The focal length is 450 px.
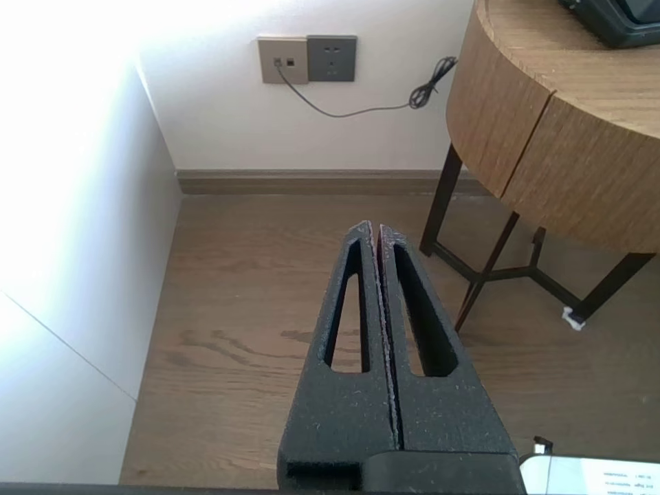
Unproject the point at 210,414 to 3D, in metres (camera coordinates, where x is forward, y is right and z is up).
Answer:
(0.808, -0.220, -0.303)

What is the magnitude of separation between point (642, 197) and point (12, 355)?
0.69m

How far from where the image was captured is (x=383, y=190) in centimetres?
111.0

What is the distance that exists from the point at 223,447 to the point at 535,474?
0.51 meters

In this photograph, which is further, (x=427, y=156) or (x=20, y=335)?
(x=427, y=156)

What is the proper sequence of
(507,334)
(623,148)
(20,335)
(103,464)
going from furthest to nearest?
1. (507,334)
2. (103,464)
3. (20,335)
4. (623,148)

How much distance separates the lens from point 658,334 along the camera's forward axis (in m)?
0.89

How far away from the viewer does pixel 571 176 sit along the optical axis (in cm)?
44.6

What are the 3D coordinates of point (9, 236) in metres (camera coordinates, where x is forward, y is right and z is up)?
(0.494, -0.356, 0.012)

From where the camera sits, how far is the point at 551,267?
0.98 m

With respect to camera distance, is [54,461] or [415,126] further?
[415,126]

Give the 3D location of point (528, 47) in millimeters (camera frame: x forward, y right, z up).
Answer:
(467, 208, 211)

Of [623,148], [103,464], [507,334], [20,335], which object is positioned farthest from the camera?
[507,334]

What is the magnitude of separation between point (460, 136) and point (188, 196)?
2.454ft

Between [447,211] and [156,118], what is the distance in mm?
686

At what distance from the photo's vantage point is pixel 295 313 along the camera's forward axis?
92.1 cm

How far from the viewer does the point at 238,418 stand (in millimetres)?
805

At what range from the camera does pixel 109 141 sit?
0.72 metres

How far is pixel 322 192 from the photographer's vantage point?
1113 millimetres

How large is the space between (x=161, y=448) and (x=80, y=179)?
0.48m

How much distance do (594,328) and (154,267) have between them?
907 mm

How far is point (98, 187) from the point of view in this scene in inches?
27.14

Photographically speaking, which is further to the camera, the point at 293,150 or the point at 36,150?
the point at 293,150
